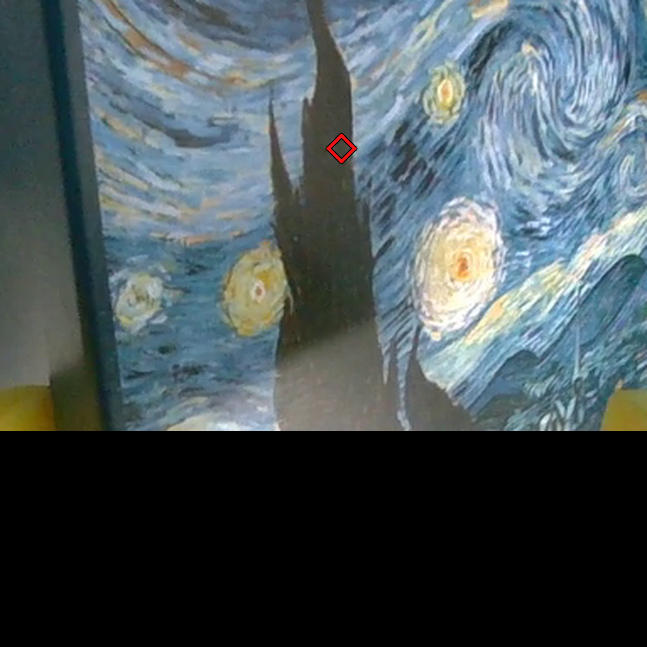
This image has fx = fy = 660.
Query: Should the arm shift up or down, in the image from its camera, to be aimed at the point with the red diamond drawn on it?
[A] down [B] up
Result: B
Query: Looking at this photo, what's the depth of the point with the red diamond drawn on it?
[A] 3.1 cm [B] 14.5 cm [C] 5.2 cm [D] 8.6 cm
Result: D
